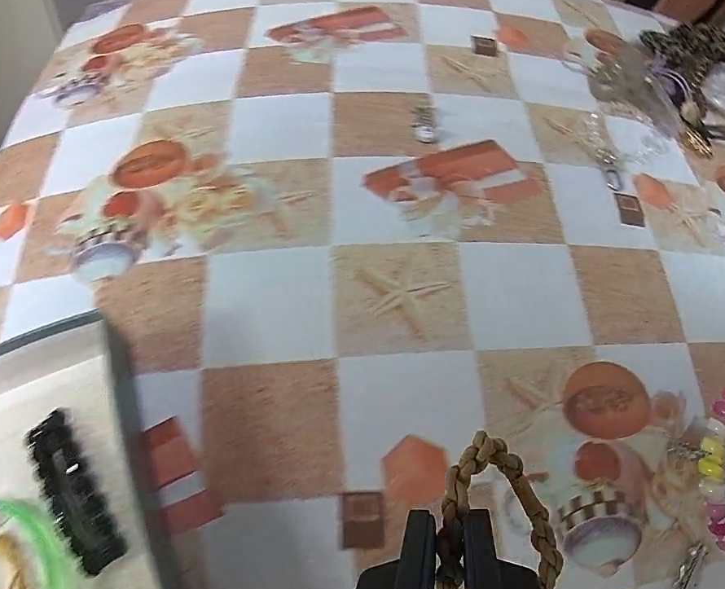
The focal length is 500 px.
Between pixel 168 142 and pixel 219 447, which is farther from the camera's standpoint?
pixel 168 142

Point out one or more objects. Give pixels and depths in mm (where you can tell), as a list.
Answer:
- black hair clip (74,490): 189 mm
- checked bench (274,295): 248 mm
- braided rope bracelet (510,515)
- grey-rimmed tray (119,409): 189 mm
- green bangle (9,576)

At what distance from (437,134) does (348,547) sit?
0.797 feet

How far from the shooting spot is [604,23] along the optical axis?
1.304 feet

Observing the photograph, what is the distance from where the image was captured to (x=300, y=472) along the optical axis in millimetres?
207

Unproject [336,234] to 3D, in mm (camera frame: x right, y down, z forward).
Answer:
(-14, -32, 266)

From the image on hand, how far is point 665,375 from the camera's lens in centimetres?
23.4

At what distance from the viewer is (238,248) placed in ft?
0.856

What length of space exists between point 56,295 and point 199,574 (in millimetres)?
170

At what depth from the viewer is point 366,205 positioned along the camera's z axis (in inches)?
10.88

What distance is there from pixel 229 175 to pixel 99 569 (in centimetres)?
21.7

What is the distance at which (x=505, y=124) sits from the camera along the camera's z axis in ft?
1.036

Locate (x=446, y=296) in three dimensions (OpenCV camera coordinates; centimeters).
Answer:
(4.2, 0.1, 25.0)

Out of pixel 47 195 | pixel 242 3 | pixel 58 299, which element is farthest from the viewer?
pixel 242 3

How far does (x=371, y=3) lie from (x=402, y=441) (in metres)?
0.352

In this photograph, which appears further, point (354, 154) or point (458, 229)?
point (354, 154)

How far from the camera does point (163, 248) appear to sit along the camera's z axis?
0.262 meters

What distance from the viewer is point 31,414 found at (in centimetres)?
21.2
